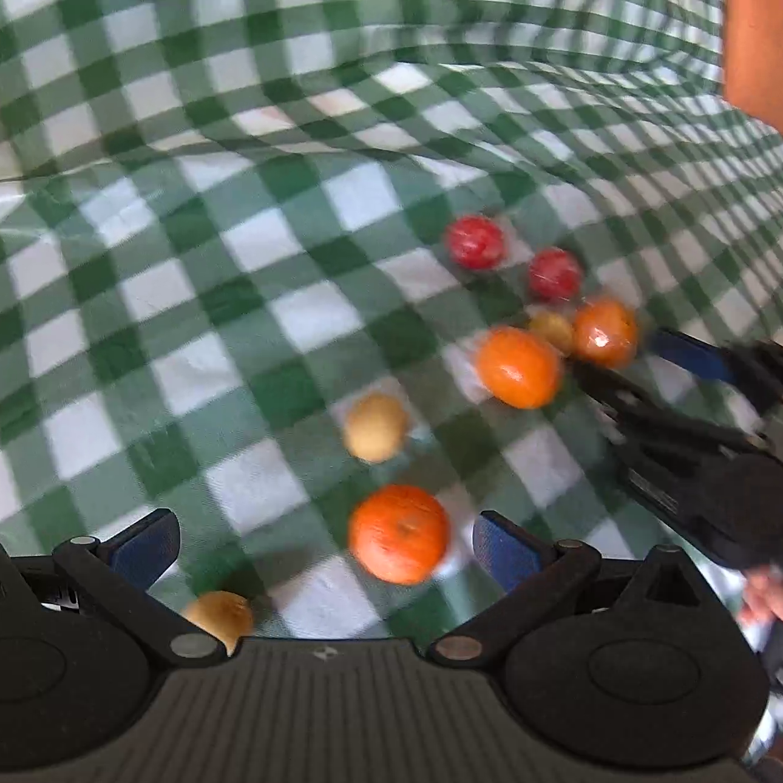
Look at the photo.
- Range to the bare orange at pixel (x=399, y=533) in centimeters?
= 15.5
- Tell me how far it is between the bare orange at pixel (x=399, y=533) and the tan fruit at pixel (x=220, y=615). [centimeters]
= 7.2
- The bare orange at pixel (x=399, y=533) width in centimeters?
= 3.7
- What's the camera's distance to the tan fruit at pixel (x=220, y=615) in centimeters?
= 14.8
